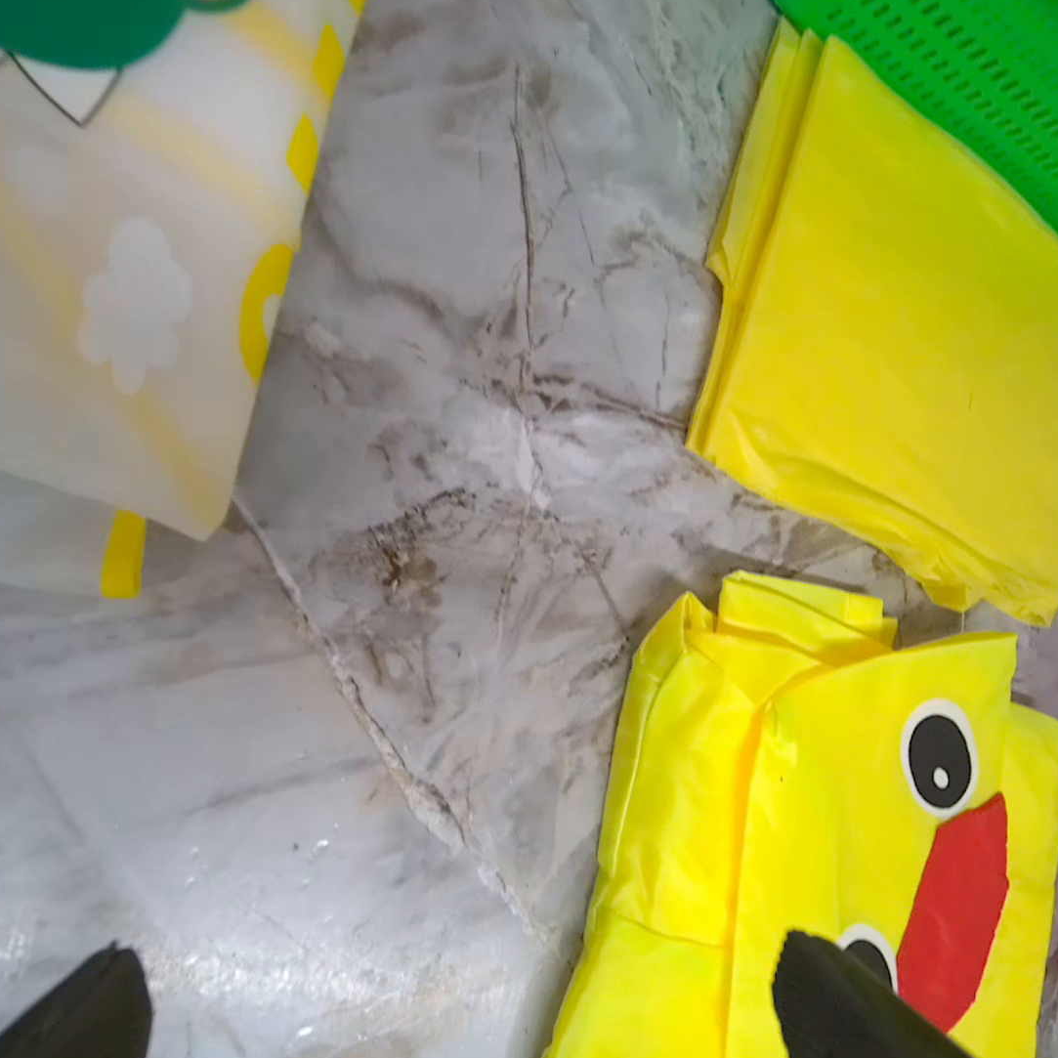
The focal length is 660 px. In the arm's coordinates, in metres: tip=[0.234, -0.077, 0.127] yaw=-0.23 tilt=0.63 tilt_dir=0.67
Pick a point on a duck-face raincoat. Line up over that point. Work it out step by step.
Duck-face raincoat: at (824, 857)
Going straight down, the gripper lands at: (309, 781)
Offset right in the image ≈ 0.186 m
Offset up in the image ≈ -0.041 m
Image right, in the arm's axes = (cos(yaw), sin(yaw)) = (cos(-0.23), sin(-0.23)) = (0.974, -0.228)
Image up, in the arm's axes = (-sin(yaw), cos(yaw)) = (0.228, 0.974)
Move = offset right × image right + offset up × image up = 0.186 × (0.974, -0.228) + (-0.041) × (0.228, 0.974) = (0.172, -0.082) m
Goal = tip + move = (0.234, -0.077) + (0.172, -0.082) = (0.406, -0.159) m
Length of the move = √(0.172² + (-0.082)²) = 0.191 m
Lined up before the move (within 0.02 m)? 0.191 ≥ 0.02, so no
